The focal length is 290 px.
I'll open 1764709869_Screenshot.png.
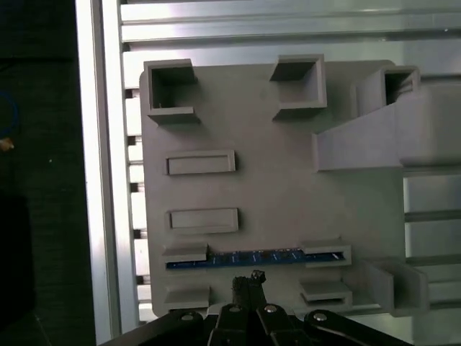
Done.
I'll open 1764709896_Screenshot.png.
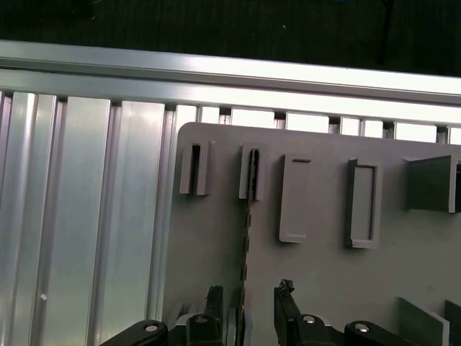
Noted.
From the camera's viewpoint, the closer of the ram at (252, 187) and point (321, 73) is the ram at (252, 187).
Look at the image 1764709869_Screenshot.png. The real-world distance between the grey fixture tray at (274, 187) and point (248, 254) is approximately 0.058 m.
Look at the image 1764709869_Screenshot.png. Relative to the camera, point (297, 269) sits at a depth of 0.239 m.
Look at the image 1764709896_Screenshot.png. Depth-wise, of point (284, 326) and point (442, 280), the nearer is point (284, 326).
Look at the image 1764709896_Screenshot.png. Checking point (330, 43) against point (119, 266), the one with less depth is point (119, 266).
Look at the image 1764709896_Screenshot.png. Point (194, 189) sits 0.182 m from the camera.
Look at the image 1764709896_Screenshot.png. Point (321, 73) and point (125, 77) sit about 0.142 m from each other.
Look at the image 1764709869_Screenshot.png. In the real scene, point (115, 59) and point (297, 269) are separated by 0.234 m, point to point.
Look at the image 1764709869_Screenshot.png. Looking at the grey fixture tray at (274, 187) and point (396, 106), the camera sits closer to point (396, 106).
